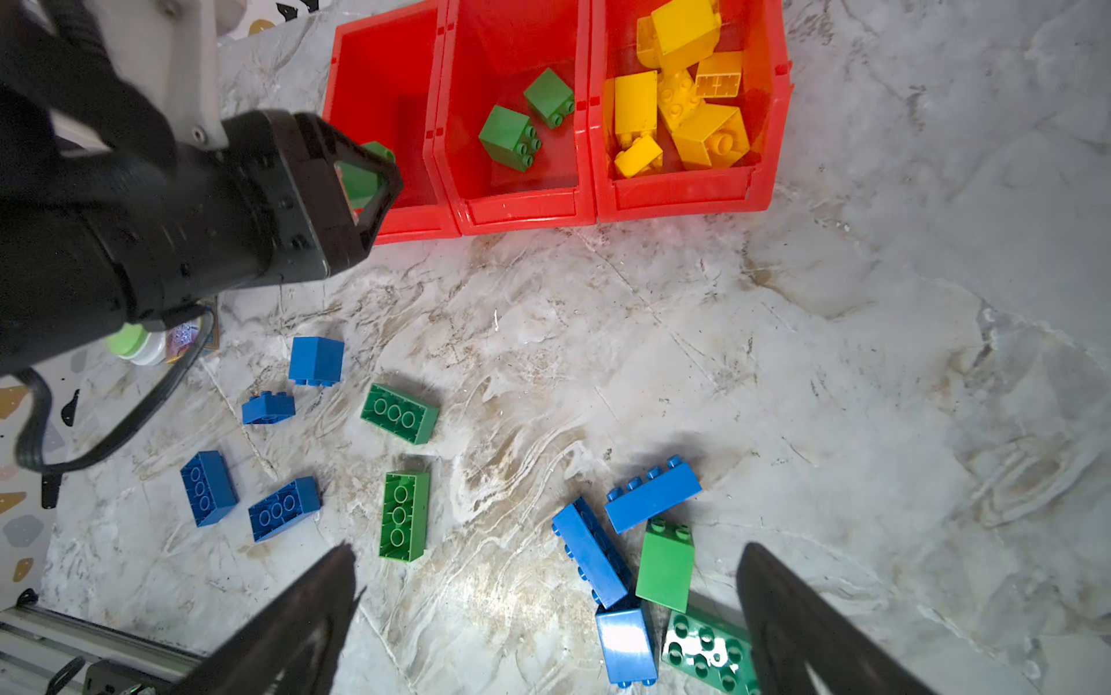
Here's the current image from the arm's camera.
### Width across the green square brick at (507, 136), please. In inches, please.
2.0

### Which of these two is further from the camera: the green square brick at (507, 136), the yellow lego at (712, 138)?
green square brick

